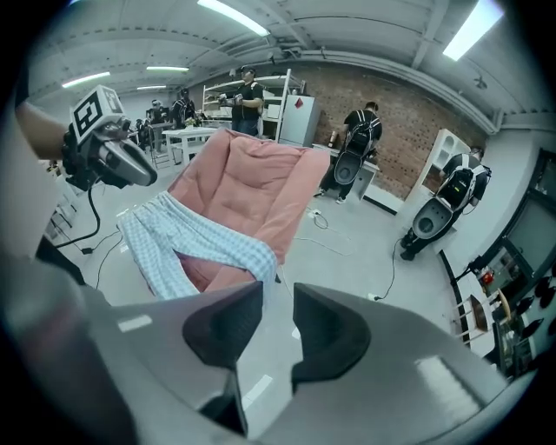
Prompt: Distance, the spot at pixel (181, 177) to the trousers @ (200, 239)?
Response: about 37.7 cm

Prompt: Let me know the depth of the trousers @ (200, 239).
Response: about 39.1 cm

Prompt: How far does the camera sit from the spot at pixel (181, 177)?
Response: about 53.2 cm

Prompt: Please tell me the depth of the spot at pixel (357, 258) as seen from the camera.
Response: about 120.8 cm

Prompt: Which of the spot at pixel (302, 254) and the spot at pixel (195, 186) is the camera farther from?
Response: the spot at pixel (302, 254)

Prompt: what depth is the spot at pixel (366, 219) at
Response: about 186.3 cm

Prompt: Which object lies further away from the lens, the spot at pixel (273, 146) or the spot at pixel (287, 299)?
Response: the spot at pixel (287, 299)

Prompt: I'm wondering how far the spot at pixel (287, 299) is from the spot at pixel (195, 186).
Response: about 89.4 cm

